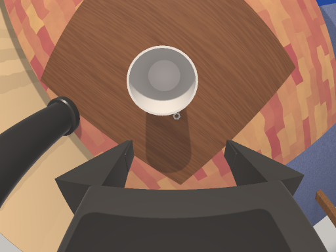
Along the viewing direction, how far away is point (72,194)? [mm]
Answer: Approximately 73 millimeters
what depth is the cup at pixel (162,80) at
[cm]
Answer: Approximately 27.7 centimeters
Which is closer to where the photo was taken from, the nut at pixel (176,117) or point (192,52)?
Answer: Point (192,52)
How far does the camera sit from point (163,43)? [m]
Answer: Approximately 0.253 meters
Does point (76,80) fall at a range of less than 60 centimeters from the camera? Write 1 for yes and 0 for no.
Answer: 1
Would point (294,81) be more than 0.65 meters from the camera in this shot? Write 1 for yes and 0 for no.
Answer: 0
